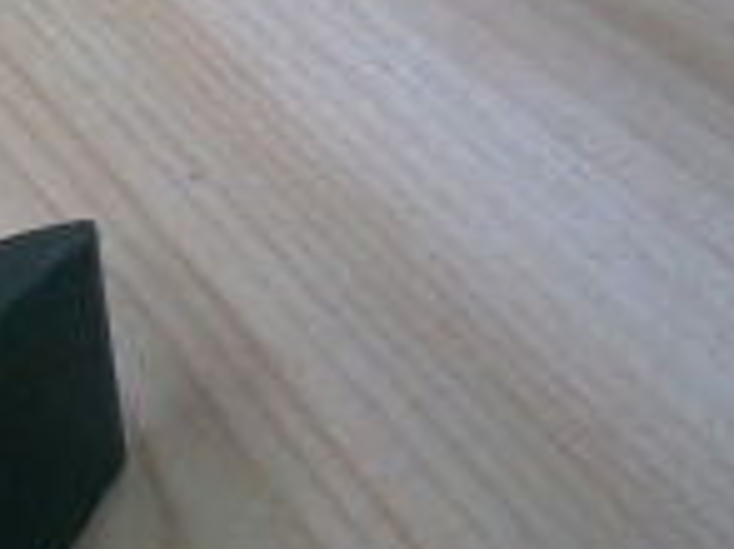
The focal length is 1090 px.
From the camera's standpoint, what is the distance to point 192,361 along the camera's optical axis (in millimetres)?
77

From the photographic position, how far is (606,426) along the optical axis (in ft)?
0.23

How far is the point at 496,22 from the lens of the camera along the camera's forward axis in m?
0.08

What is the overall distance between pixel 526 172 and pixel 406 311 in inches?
0.53

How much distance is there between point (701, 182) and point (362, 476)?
3.2cm

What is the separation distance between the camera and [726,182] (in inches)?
3.01

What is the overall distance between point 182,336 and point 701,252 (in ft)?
0.12

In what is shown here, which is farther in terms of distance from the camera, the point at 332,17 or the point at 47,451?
the point at 332,17

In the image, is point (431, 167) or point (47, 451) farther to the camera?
point (431, 167)

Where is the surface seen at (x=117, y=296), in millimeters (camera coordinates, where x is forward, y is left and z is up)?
(79, 17, -1)

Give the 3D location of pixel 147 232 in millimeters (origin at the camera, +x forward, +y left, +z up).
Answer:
(81, 15, 3)

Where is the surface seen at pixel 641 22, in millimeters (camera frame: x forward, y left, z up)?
(82, -21, 20)

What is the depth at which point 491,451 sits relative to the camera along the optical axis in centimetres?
7.2

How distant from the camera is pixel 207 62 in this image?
0.09 m

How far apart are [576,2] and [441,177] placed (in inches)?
0.72

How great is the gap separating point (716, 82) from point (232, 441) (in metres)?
0.04

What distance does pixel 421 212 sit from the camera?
0.258 ft

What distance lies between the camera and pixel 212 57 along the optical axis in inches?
3.37

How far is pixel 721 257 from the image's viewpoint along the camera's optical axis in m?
0.07
